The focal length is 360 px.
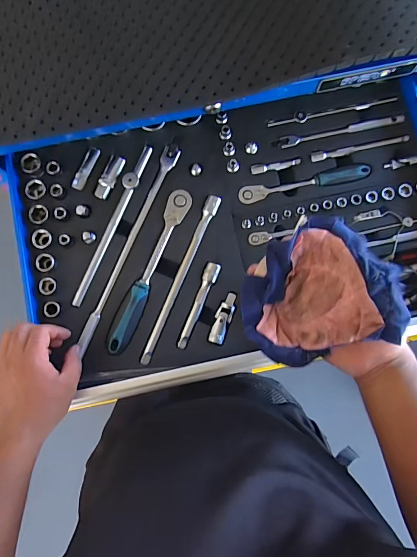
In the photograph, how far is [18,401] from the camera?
1.306ft

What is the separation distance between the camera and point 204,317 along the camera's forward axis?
49.9 cm

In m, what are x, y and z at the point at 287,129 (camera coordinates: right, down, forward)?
(0.117, -0.220, 0.540)

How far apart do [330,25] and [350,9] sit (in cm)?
3.1

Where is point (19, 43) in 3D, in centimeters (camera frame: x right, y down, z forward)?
(-24.8, -30.8, 47.9)

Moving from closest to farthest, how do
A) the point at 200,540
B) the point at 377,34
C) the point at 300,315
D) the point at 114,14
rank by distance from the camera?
1. the point at 200,540
2. the point at 300,315
3. the point at 377,34
4. the point at 114,14

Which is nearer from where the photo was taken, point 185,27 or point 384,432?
point 384,432

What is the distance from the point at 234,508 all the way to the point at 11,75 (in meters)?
0.545

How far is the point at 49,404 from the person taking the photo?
410mm

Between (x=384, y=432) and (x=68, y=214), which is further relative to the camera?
(x=68, y=214)

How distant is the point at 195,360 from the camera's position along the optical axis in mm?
489

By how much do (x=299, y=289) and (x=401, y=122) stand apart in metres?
0.348

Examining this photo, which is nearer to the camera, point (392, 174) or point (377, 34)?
point (377, 34)

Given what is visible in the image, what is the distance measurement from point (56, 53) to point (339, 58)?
358 mm

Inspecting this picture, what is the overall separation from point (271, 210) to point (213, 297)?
149 millimetres

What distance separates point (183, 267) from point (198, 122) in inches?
8.63

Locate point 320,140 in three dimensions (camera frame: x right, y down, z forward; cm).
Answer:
(16.4, -20.1, 53.3)

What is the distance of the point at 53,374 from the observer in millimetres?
424

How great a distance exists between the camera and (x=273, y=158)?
53.2cm

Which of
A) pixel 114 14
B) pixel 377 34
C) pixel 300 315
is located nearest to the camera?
pixel 300 315

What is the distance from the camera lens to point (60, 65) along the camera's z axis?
0.471 m

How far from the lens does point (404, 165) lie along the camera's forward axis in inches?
20.72

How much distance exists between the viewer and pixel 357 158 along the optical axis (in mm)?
531
